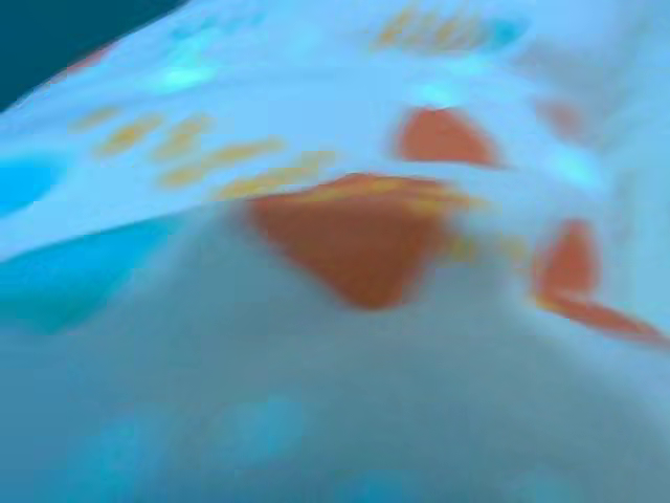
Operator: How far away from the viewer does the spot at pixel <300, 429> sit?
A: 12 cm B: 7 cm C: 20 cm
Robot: A: 12 cm
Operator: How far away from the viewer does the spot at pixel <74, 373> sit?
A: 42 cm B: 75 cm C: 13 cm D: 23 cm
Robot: C: 13 cm
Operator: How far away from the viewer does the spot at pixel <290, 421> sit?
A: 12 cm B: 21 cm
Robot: A: 12 cm
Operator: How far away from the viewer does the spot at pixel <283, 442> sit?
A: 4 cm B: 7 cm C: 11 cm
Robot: C: 11 cm
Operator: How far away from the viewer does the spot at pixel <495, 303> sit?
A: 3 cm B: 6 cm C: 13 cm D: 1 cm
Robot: C: 13 cm
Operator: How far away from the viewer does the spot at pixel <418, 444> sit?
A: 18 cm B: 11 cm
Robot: B: 11 cm
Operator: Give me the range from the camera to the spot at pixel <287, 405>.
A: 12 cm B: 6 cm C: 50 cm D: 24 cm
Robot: A: 12 cm
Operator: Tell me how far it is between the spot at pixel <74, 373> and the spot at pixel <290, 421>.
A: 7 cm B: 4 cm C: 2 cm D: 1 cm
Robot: A: 7 cm
